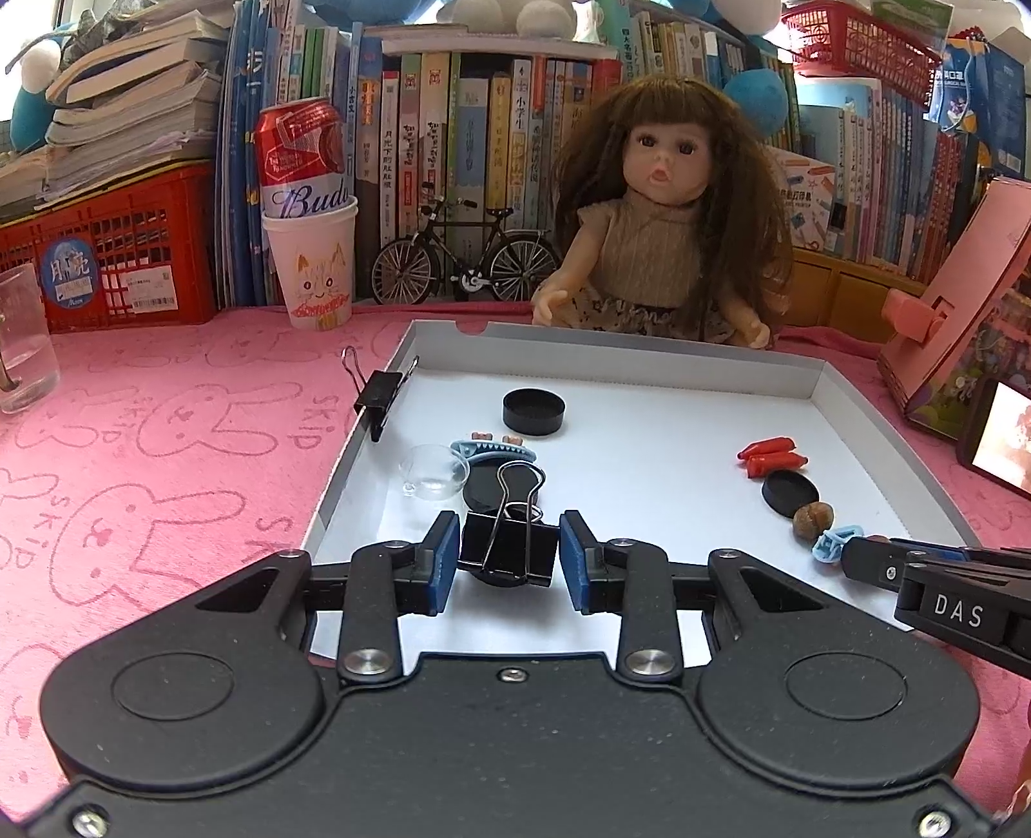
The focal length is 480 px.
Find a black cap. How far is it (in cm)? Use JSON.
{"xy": [533, 411], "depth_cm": 25.8}
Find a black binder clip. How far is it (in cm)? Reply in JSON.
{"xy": [510, 548], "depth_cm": 15.4}
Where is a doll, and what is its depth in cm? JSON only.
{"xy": [664, 213], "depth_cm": 31.8}
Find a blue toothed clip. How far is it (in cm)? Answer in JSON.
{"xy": [493, 448], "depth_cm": 21.9}
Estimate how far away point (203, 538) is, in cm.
17.3
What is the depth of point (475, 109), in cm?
37.5
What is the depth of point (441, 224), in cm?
39.9
